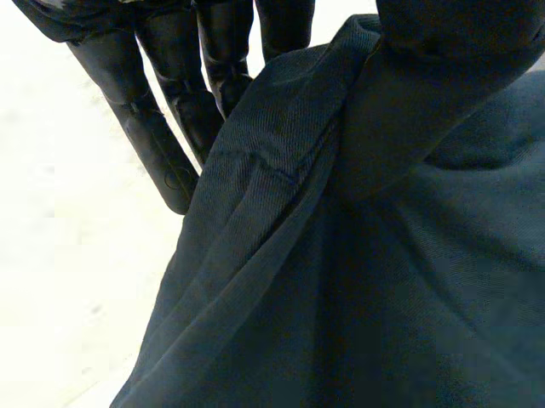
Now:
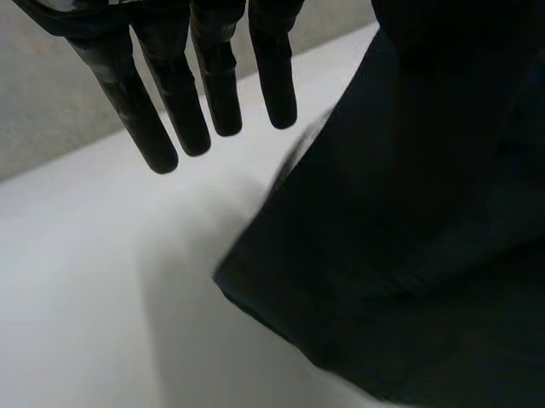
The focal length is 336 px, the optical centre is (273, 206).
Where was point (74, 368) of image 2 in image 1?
out of view
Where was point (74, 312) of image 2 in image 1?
out of view
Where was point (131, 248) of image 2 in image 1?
out of view
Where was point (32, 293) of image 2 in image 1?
out of view
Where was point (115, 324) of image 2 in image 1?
out of view
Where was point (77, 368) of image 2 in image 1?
out of view
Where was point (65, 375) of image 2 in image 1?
out of view
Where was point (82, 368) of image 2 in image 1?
out of view
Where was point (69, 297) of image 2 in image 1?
out of view
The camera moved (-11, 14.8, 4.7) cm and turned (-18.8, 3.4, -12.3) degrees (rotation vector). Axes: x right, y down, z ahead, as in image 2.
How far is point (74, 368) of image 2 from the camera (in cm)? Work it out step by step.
Match in image 1: out of view, so can't triangulate
Depth ~ 22.3 cm
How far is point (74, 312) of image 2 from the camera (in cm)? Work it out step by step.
Match in image 1: out of view, so can't triangulate
Depth ~ 25.4 cm
